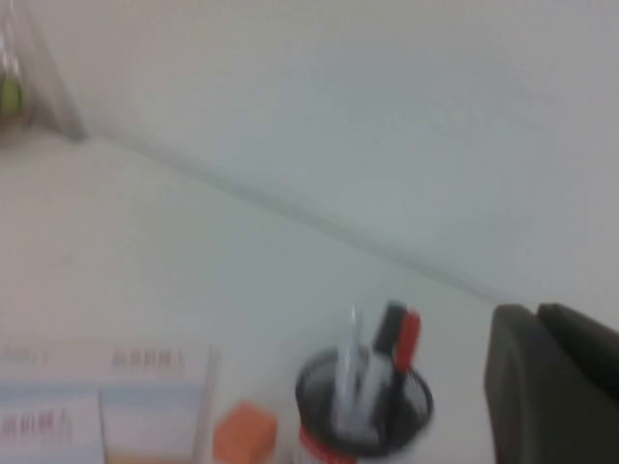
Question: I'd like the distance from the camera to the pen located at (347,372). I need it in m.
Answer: About 0.418 m.

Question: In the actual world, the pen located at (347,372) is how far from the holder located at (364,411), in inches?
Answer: About 1.2 in.

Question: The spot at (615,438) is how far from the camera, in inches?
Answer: About 2.7 in.

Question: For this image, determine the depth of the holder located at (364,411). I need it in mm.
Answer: About 398 mm.

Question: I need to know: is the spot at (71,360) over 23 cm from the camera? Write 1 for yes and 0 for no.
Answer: 1

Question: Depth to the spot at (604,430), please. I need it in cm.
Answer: About 7.1 cm.

